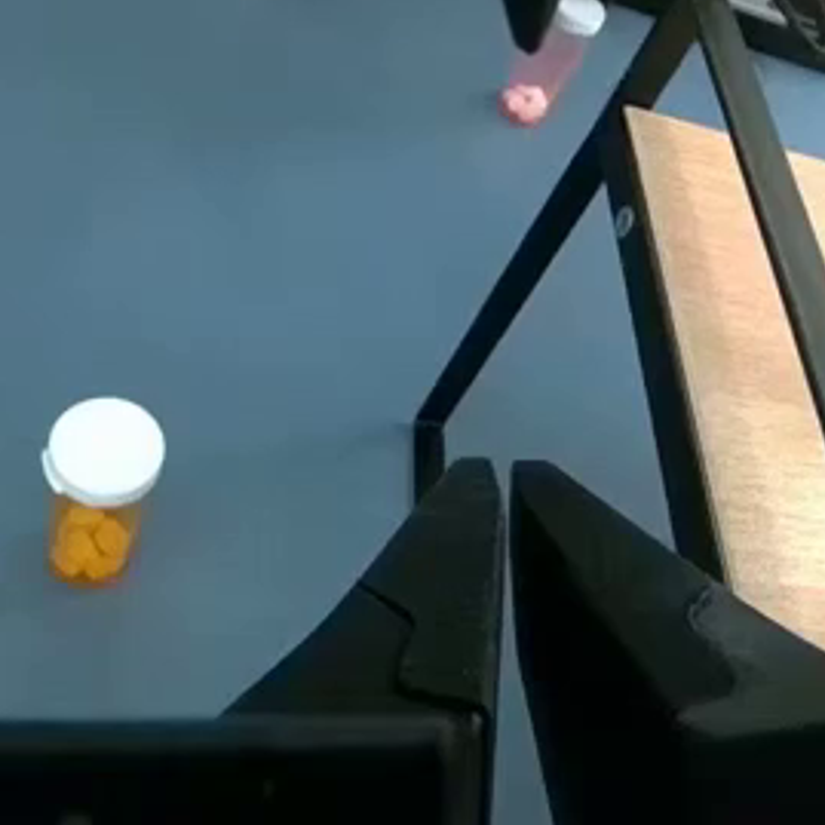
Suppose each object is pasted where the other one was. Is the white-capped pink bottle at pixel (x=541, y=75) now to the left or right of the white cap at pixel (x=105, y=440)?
left
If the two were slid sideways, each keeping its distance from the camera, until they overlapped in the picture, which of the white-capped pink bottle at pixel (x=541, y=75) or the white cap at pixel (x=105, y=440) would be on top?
the white cap
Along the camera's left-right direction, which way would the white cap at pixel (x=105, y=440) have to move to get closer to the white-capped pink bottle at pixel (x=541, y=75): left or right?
right
